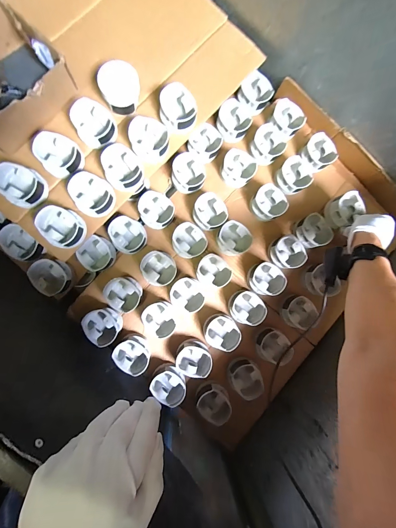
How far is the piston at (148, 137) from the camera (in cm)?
51.7
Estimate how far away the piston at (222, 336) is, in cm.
57.1
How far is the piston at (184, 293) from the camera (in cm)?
56.9
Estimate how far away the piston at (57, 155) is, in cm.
50.0
